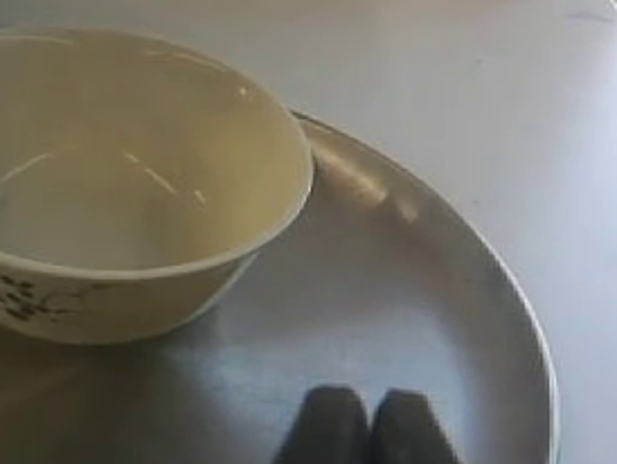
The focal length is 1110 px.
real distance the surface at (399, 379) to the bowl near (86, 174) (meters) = 0.114
